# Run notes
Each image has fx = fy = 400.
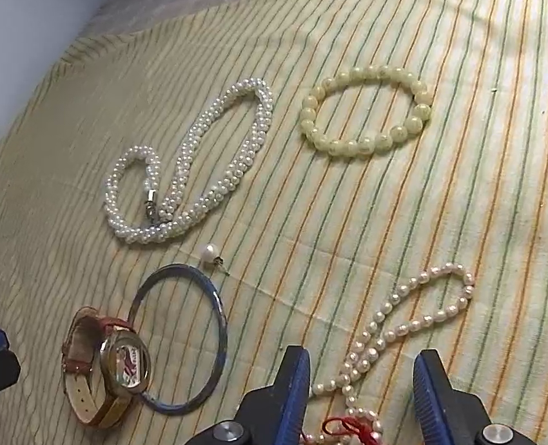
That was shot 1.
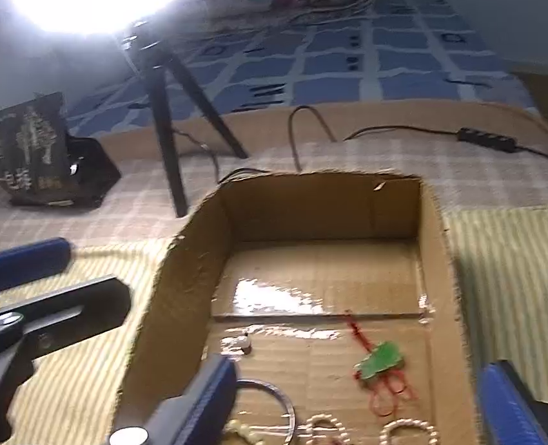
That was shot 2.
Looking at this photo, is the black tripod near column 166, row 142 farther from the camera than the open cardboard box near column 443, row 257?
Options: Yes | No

Yes

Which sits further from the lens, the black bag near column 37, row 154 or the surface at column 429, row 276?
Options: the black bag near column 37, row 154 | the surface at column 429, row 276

the black bag near column 37, row 154

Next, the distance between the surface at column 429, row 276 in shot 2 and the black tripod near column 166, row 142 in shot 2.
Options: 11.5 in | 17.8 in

11.5 in

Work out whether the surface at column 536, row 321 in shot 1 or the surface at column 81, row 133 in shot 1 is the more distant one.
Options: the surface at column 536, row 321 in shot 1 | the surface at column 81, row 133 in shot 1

the surface at column 81, row 133 in shot 1

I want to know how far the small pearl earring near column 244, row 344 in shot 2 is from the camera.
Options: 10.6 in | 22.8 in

10.6 in

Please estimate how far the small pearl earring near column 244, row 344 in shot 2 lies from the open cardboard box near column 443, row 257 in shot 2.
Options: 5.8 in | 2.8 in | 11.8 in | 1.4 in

5.8 in

